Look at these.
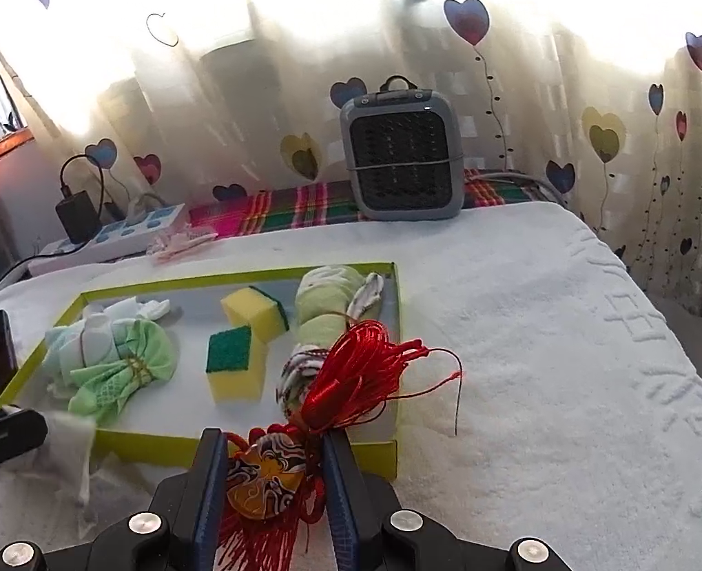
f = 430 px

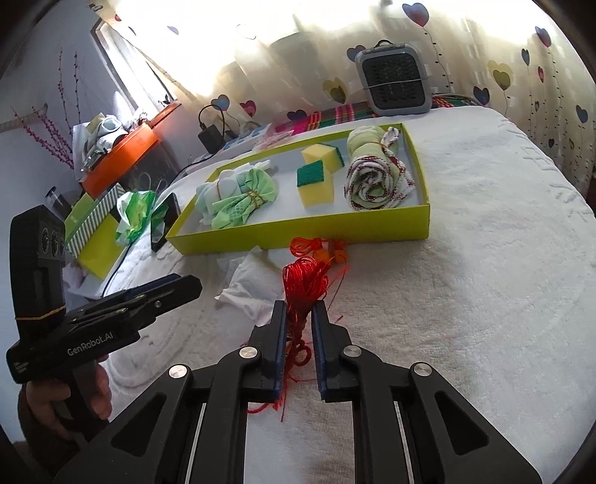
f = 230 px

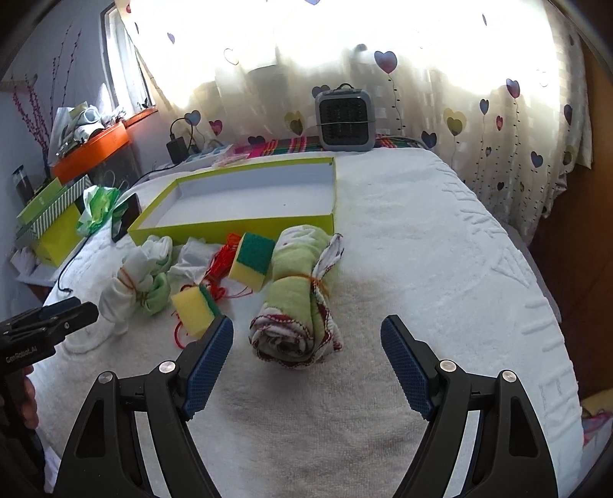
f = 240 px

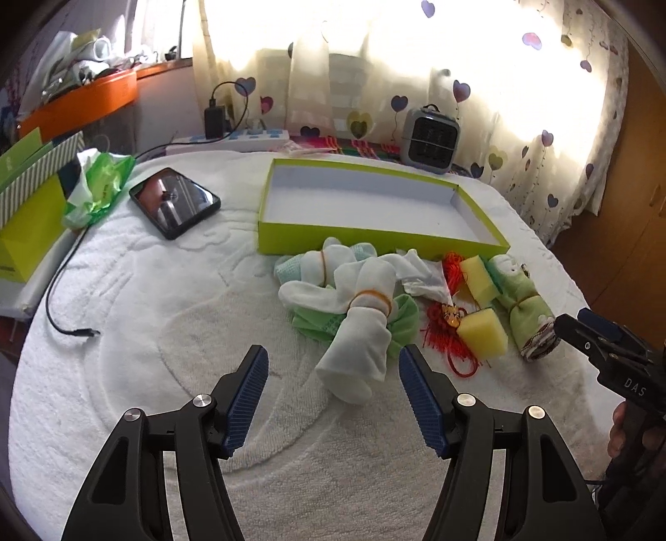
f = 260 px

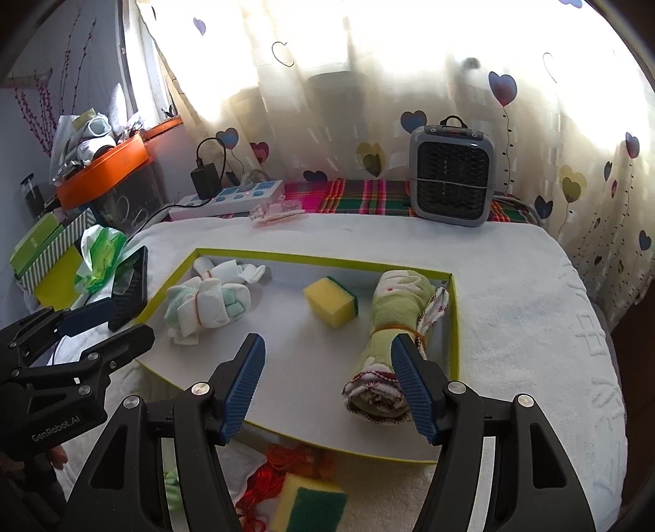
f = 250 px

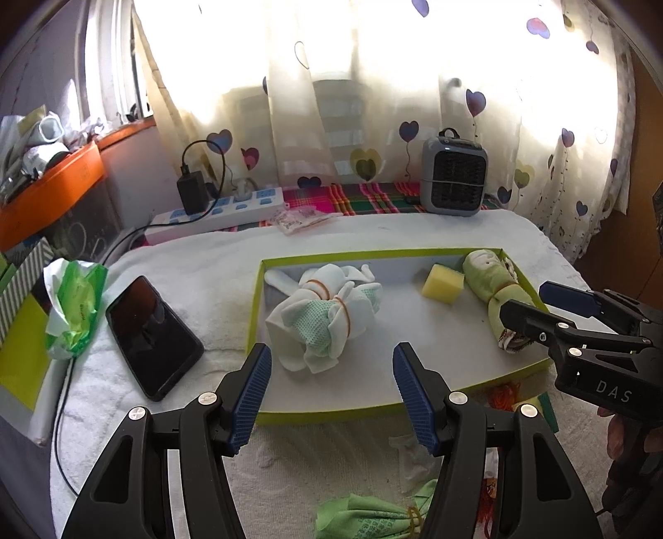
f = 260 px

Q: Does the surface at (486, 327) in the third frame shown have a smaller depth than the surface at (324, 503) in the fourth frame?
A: no
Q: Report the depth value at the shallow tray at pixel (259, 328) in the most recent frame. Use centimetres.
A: 20
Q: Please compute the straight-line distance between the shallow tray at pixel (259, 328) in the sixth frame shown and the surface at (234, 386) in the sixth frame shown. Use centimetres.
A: 12
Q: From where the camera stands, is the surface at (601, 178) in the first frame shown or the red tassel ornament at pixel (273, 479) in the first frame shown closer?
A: red tassel ornament at pixel (273, 479) in the first frame shown
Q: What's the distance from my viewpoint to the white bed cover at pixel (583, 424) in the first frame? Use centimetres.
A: 20
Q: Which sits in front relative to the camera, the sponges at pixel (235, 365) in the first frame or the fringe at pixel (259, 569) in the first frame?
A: fringe
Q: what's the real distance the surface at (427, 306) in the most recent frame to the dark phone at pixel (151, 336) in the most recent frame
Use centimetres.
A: 27
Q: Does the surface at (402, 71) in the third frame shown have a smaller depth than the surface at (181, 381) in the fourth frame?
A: no
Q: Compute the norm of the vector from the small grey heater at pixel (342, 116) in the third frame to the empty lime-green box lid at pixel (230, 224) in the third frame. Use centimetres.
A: 33
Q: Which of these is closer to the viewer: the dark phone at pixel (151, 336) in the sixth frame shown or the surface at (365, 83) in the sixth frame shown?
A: dark phone at pixel (151, 336) in the sixth frame shown
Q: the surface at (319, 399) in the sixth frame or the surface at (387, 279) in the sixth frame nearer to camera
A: surface at (319, 399) in the sixth frame
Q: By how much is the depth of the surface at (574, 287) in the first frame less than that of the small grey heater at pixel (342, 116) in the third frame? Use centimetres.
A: 10
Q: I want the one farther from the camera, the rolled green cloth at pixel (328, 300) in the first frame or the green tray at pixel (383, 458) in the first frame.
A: rolled green cloth
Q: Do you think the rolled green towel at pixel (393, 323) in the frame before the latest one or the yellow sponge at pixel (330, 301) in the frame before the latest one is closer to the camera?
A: rolled green towel
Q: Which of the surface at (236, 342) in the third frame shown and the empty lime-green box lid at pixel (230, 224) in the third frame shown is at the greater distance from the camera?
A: empty lime-green box lid at pixel (230, 224) in the third frame shown
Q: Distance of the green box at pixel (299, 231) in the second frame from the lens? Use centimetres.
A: 18
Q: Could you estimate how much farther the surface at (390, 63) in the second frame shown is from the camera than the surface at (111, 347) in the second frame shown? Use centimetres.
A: 17
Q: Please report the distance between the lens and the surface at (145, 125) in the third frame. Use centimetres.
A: 53
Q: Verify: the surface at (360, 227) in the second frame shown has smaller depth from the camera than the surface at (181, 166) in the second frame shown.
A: yes
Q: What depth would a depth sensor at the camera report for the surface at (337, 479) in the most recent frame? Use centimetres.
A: 13
